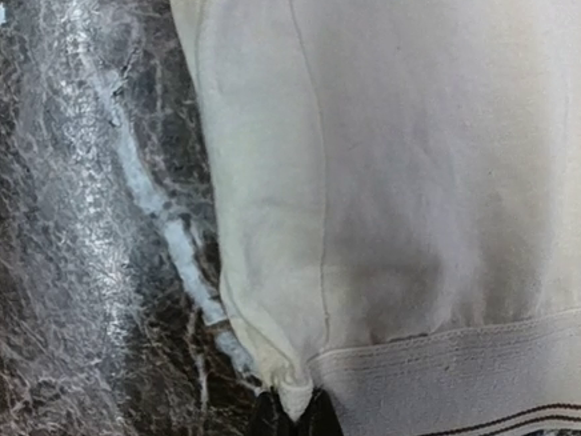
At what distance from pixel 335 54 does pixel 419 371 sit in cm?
7.2

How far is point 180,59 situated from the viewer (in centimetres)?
8.7

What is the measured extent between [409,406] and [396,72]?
0.08 meters

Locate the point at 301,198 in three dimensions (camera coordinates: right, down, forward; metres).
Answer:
(0.002, -0.004, 0.089)

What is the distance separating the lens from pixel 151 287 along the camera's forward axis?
3.66 inches

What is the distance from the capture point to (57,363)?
9.3cm

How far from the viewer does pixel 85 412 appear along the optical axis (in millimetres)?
96

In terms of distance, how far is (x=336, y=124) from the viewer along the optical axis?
0.290 ft

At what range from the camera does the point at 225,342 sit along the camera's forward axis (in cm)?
9.7

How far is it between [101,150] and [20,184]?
21 mm

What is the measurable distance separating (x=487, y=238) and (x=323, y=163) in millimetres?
41

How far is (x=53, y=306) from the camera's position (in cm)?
9.1

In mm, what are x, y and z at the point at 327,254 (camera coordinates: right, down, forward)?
(7, 7, 91)

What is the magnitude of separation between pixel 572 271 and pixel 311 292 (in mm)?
67

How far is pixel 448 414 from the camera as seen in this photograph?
0.338ft

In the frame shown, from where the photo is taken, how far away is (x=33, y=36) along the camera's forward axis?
82 millimetres

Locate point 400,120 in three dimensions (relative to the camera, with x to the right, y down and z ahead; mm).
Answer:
(22, -20, 90)

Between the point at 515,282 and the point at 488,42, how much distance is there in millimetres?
55
